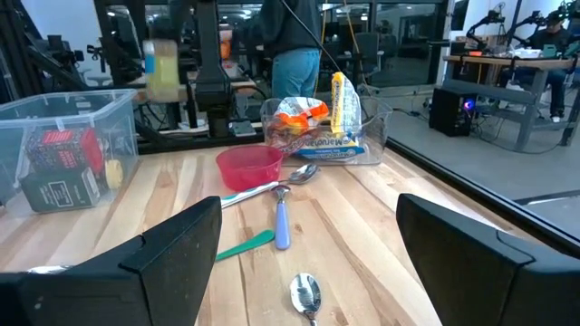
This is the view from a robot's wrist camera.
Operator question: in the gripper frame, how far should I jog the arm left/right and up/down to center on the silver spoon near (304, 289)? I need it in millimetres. Go 4 mm right and 159 mm down.
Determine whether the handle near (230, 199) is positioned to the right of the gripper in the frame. No
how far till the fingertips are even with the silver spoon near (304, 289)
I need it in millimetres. I'd say 127 mm.
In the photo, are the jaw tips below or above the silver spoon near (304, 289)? In the photo, the jaw tips are above the silver spoon near (304, 289).
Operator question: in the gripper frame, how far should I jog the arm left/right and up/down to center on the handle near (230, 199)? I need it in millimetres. The gripper should go 102 mm left and 158 mm down.
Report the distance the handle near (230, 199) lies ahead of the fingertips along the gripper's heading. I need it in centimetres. It's 31.1 cm.
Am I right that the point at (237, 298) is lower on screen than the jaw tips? Yes.
